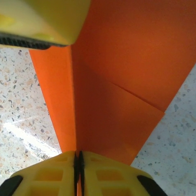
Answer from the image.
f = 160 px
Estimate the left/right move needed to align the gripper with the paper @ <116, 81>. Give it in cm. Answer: right by 2.4 cm
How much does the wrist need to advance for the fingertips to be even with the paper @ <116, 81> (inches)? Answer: 1.0 in
